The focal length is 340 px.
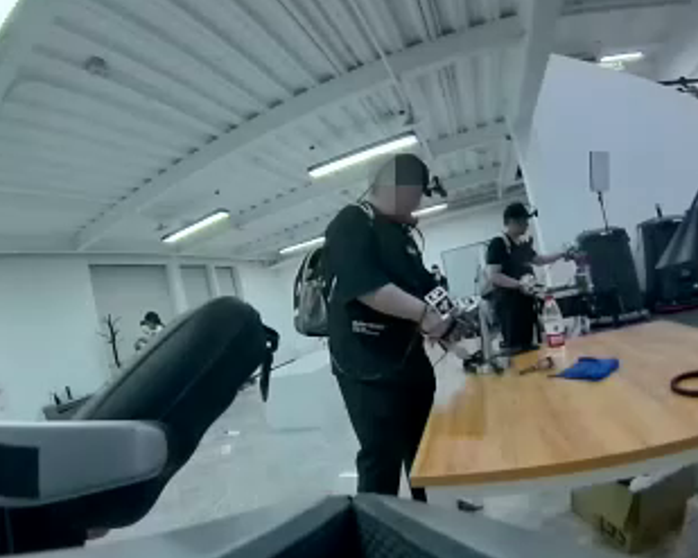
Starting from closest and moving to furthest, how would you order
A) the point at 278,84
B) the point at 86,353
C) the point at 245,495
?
the point at 245,495
the point at 278,84
the point at 86,353

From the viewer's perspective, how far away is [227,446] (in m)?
3.18

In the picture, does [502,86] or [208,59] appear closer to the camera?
[208,59]

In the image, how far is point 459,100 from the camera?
349.9 centimetres

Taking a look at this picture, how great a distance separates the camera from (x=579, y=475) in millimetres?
459

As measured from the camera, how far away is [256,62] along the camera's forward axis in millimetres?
2360

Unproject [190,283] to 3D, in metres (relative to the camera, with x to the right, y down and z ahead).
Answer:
(-2.350, 0.028, 4.823)

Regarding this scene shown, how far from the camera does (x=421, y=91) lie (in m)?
3.22

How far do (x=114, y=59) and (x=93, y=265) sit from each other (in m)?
3.53

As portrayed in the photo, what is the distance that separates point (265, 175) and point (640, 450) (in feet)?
14.26

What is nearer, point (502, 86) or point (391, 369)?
point (391, 369)

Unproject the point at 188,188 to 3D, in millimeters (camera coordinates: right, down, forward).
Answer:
(-1907, -1120, 3873)

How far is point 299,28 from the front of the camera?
2138 millimetres

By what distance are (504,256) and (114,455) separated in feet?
8.86

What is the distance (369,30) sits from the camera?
2235 mm

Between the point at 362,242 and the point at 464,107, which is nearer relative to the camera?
the point at 362,242

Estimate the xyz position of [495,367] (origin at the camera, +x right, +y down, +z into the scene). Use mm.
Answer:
(522, 302, 1125)

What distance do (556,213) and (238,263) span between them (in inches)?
168.23

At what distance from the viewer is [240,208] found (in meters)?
4.88

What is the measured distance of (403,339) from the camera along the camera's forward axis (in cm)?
121.9

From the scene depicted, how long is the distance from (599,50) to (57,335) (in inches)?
305.75

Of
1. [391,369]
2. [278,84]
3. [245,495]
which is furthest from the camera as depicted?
[278,84]

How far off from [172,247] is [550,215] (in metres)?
5.08
